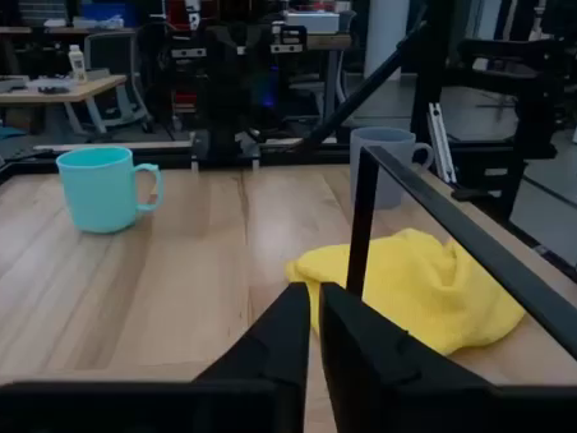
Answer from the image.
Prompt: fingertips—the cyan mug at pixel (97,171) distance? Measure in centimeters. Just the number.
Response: 43.2

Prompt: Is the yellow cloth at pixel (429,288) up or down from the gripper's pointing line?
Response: down

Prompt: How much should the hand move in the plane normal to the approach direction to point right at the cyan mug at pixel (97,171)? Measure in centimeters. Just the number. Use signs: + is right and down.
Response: (-22.1, 3.9)

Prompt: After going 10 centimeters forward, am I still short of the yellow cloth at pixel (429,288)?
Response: Yes

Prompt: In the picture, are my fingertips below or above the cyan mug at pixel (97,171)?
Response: Below

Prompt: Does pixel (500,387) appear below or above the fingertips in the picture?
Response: Below

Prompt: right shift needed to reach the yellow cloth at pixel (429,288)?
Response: Yes

